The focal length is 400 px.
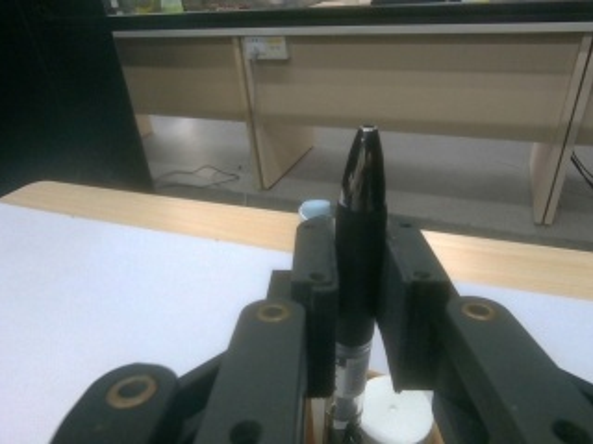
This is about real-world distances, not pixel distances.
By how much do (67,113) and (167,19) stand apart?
48.0 cm

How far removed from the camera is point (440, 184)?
182.7 centimetres

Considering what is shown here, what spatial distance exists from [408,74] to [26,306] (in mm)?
1354

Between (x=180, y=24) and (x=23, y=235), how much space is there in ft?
3.94

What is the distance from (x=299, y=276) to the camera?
3.07 inches

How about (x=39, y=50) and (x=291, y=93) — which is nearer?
(x=39, y=50)

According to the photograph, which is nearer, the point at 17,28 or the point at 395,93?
the point at 17,28

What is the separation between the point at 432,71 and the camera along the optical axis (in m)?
1.36

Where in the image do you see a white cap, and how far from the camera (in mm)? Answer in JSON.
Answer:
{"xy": [397, 417], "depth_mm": 127}

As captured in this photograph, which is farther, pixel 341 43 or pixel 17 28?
pixel 341 43

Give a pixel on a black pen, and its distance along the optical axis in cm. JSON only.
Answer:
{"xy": [360, 230], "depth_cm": 8.8}

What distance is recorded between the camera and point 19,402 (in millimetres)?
273

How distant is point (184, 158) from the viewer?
2352 mm

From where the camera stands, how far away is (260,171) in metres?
1.85

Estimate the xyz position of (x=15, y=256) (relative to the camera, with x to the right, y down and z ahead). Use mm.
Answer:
(-284, 35, 423)

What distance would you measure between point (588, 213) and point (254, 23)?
1.46 metres

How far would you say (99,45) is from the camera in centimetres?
122.1

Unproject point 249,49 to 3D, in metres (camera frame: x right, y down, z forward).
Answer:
(-0.178, -0.664, 1.552)

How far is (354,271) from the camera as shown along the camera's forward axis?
0.09m
